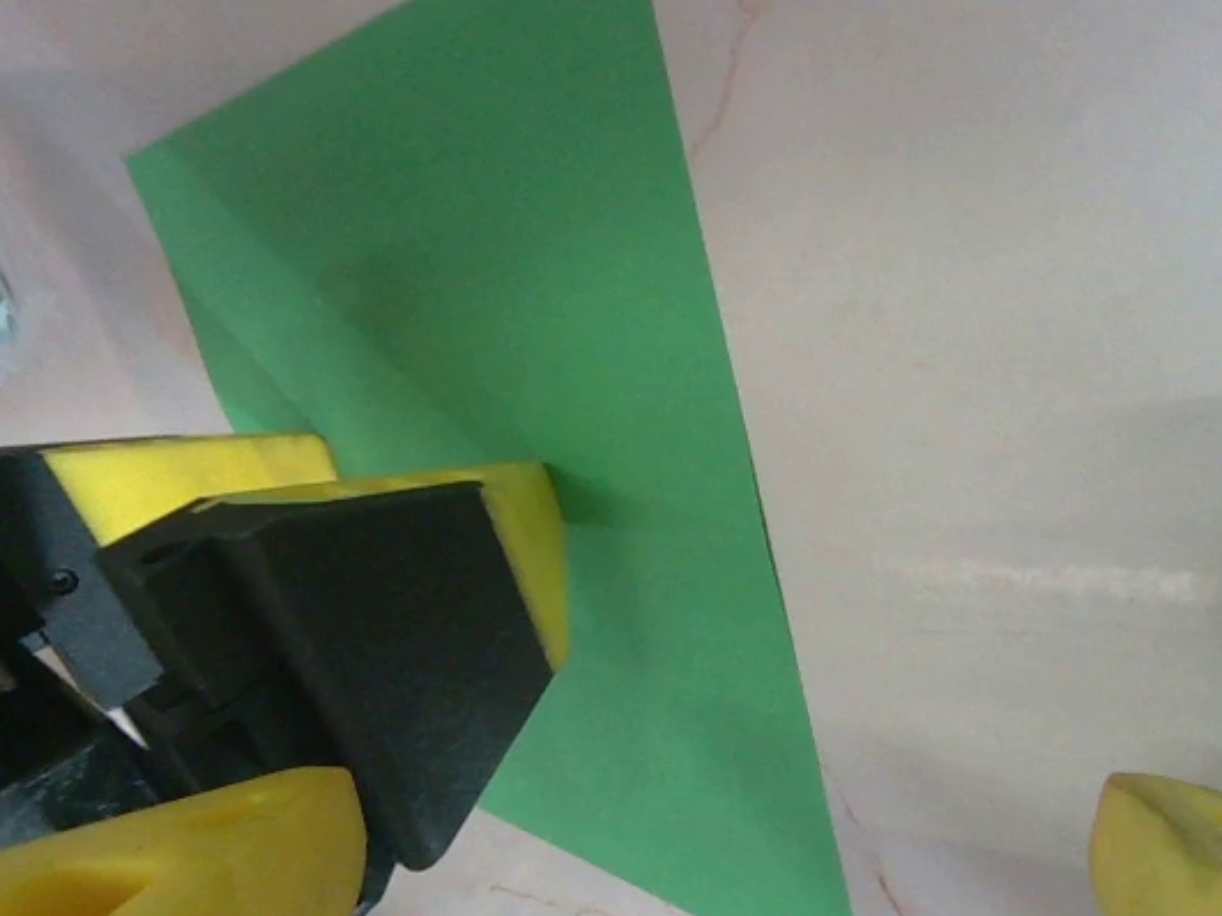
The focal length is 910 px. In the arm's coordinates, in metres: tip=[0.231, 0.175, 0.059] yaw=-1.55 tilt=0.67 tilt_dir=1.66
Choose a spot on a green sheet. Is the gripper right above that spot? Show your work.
Green sheet: at (431, 238)
Spot straight below the gripper: (941, 599)
Error right in the image: about -0.107 m
Error up in the image: about 0.033 m
Image right, in the arm's axes = (cos(yaw), sin(yaw)) = (cos(-1.55), sin(-1.55)) = (0.021, -1.000)
Image up, in the arm's axes = (-sin(yaw), cos(yaw)) = (1.000, 0.021)
Move = error right * image right + error up * image up = -0.107 * (0.021, -1.000) + 0.033 * (1.000, 0.021) = (0.031, 0.108) m
Target = tip + move = (0.231, 0.175) + (0.031, 0.108) = (0.262, 0.283) m
Distance to move = sqrt(0.031^2 + 0.108^2) = 0.112 m
Lined up (within 0.02 m)? 0.112 >= 0.02, so no
